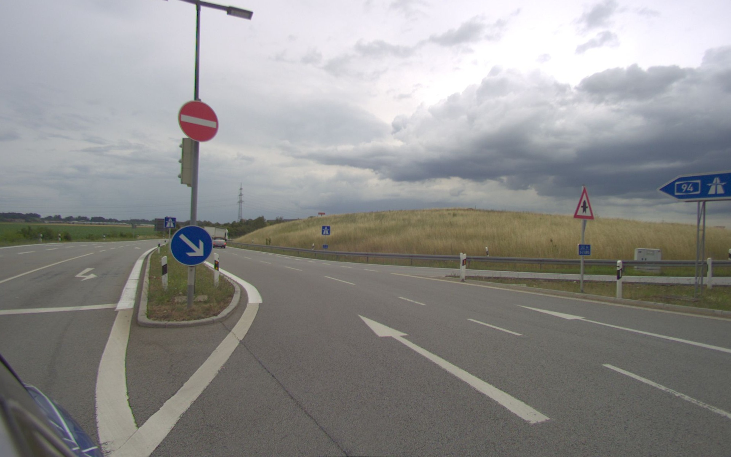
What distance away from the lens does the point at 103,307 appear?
8037 mm

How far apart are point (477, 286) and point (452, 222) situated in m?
33.0

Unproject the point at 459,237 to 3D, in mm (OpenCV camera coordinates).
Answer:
(9415, 960, 35752)

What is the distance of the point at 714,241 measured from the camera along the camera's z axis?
25.5 meters

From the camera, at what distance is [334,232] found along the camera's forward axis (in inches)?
2041

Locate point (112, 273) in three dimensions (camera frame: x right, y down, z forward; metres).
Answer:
(-9.87, 1.79, 15.15)

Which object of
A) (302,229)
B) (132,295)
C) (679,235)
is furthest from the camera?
(302,229)

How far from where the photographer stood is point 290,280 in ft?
46.1

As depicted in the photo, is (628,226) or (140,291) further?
(628,226)

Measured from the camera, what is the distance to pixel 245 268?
19.2 meters

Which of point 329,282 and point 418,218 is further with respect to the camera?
point 418,218

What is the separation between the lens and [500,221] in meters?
45.5

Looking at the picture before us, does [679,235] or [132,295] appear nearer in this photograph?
[132,295]

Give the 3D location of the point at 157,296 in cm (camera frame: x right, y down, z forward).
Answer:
(-465, 154, 872)

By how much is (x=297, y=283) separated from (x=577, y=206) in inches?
367

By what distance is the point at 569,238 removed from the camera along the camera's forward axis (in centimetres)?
3008

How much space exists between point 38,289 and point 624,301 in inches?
605

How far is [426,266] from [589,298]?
1468 cm

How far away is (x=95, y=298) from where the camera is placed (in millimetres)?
9262

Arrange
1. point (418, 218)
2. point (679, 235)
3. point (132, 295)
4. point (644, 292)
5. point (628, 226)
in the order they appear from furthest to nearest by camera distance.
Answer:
1. point (418, 218)
2. point (628, 226)
3. point (679, 235)
4. point (644, 292)
5. point (132, 295)

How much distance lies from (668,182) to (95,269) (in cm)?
2158

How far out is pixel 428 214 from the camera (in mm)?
57018

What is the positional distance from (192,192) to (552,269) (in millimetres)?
19056
